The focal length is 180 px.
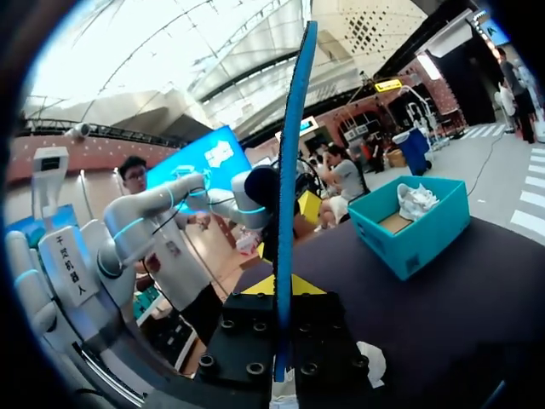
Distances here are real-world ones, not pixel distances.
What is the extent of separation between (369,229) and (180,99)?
5.764m

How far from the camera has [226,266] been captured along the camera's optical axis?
373.9 centimetres

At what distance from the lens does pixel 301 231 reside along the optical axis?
10.221 feet

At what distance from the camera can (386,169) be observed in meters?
4.333

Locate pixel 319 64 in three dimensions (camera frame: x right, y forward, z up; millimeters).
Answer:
(1222, 4598, 5004)

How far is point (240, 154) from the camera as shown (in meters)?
1.518

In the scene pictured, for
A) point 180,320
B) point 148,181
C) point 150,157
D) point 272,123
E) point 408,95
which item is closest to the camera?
point 148,181

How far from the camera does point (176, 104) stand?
3.894m

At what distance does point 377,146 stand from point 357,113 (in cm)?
246.9

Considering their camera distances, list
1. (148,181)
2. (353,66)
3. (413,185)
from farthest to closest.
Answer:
(353,66) → (148,181) → (413,185)

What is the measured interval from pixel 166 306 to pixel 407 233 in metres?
2.517

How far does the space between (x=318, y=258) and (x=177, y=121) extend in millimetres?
5580

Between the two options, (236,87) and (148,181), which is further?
(236,87)

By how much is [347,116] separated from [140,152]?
22.508 feet

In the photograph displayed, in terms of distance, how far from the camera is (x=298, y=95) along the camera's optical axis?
65 millimetres

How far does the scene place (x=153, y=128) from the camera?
154.15 inches

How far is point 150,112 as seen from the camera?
3345 mm

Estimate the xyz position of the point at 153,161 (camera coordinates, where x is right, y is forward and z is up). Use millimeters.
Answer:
(-2884, 3095, 1064)

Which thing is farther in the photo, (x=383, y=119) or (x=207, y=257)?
(x=383, y=119)

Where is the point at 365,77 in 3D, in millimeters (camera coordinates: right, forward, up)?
(3084, 4899, 5018)

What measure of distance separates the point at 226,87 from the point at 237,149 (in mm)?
4765

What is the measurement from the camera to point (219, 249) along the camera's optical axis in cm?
415.9
